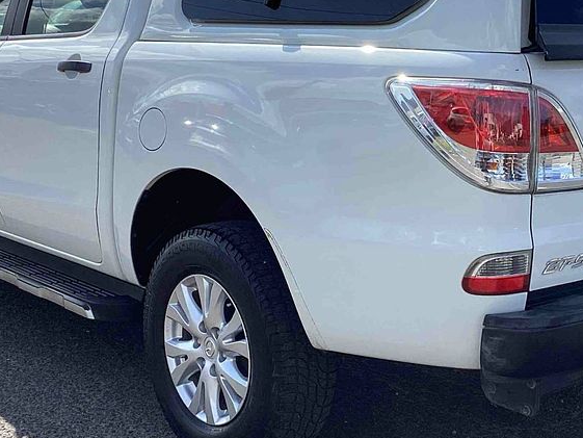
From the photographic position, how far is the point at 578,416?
3990 millimetres

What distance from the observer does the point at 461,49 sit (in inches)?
113

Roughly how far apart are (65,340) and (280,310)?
6.34ft

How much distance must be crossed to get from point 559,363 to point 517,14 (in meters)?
0.98

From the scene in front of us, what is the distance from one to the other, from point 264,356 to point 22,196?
1.72 meters

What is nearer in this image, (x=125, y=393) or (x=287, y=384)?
(x=287, y=384)

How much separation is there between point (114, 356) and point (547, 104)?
8.35 feet

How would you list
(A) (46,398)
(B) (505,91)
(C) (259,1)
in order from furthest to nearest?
(A) (46,398) > (C) (259,1) > (B) (505,91)

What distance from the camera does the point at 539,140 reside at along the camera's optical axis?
279 centimetres

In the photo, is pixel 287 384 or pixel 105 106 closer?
pixel 287 384

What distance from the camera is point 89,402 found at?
413 centimetres

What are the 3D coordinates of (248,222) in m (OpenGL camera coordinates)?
(-0.14, -0.01, -3.48)

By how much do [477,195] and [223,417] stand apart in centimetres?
127

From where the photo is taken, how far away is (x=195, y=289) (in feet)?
11.8

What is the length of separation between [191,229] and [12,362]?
4.74ft

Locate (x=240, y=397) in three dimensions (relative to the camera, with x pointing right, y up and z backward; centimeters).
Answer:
(-17, -59, -343)

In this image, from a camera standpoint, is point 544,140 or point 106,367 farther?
point 106,367

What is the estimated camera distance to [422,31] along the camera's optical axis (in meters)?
2.96

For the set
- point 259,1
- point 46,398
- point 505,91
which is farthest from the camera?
point 46,398

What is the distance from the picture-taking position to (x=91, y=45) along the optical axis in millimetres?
4067

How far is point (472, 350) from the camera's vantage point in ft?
9.42

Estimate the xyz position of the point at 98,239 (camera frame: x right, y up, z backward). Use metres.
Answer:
(-0.75, -0.08, -4.08)

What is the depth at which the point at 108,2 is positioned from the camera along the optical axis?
13.6 feet
